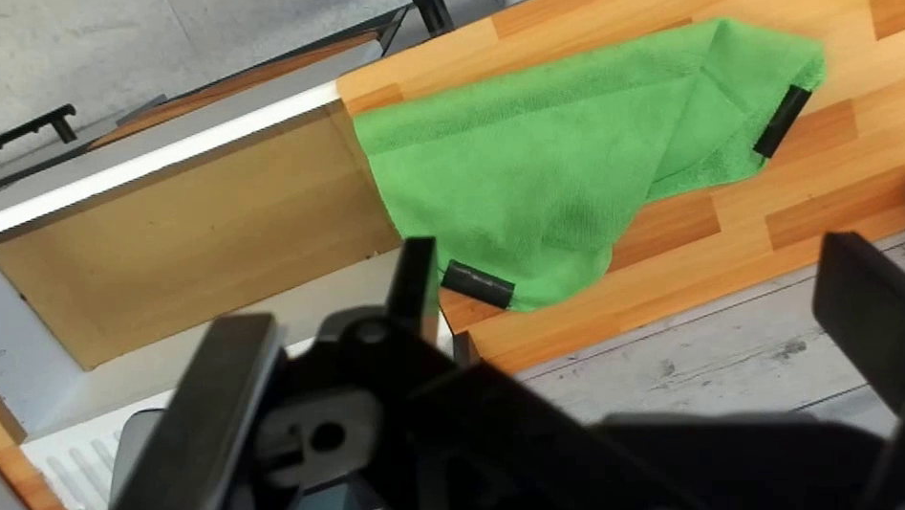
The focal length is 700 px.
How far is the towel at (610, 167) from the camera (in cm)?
43.6
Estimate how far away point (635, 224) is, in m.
0.462
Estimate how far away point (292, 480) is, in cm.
11.1
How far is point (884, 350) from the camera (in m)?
0.133
